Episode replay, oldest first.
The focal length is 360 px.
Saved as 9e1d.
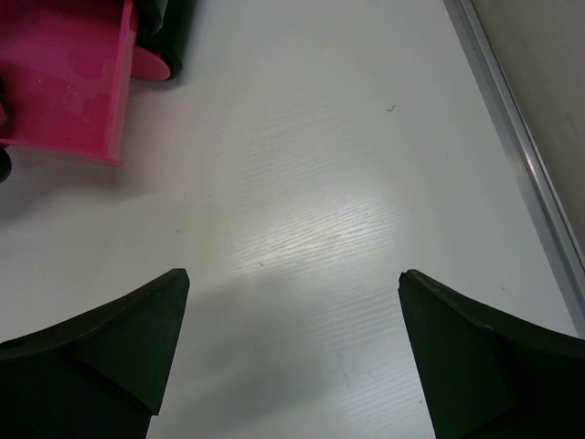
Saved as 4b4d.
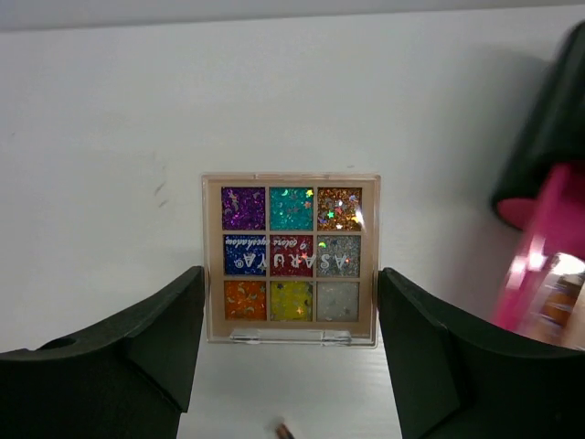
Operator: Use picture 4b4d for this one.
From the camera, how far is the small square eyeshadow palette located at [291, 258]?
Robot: ~0.14 m
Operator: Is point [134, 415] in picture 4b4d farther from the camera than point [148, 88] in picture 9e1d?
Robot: No
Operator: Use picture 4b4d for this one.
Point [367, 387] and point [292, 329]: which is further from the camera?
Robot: Point [367, 387]
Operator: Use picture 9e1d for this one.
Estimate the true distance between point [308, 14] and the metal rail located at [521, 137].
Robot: ~0.24 m
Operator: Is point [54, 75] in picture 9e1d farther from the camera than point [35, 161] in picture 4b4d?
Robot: No
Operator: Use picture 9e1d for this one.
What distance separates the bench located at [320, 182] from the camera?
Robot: ~0.32 m
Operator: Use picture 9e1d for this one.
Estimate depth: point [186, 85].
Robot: ~0.33 m
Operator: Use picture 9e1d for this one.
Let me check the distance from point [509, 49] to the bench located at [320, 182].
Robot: ~0.25 m
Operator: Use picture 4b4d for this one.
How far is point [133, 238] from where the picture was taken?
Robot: ~0.34 m
